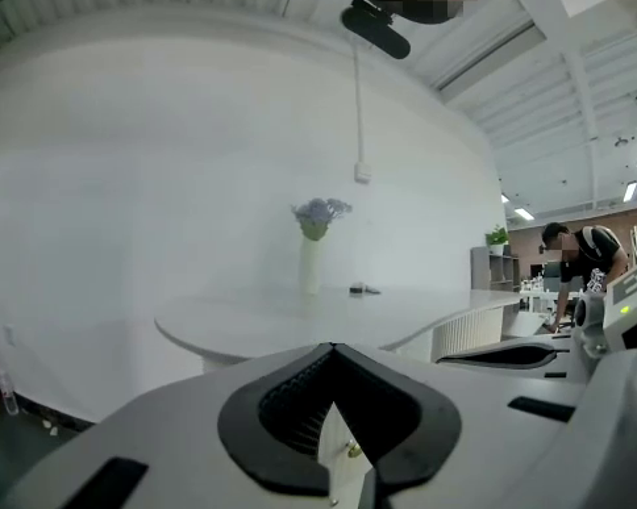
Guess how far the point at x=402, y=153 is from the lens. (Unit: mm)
1101 millimetres.
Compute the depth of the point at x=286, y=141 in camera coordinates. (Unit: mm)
835 millimetres.
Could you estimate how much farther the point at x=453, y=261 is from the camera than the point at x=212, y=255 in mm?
486 millimetres.
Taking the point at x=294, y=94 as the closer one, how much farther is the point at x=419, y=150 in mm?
303 millimetres.
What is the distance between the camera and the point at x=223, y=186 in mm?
731 millimetres.
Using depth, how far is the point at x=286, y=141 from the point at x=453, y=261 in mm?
1272 millimetres.
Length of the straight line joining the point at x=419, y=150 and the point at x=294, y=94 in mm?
897 millimetres.
